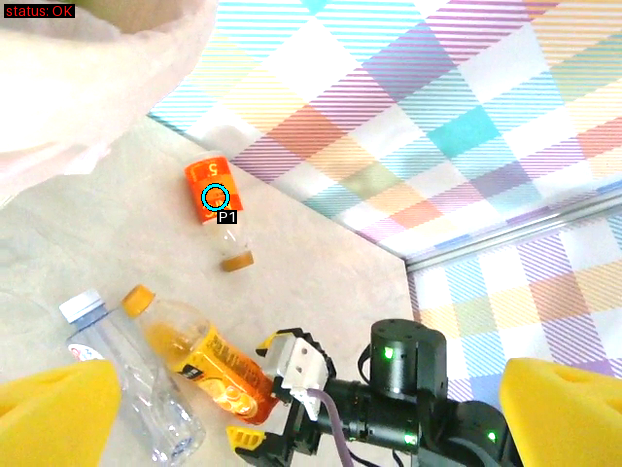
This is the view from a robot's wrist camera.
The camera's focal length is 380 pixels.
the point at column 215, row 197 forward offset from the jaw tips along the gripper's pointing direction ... 39 cm
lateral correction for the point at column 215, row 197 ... Left
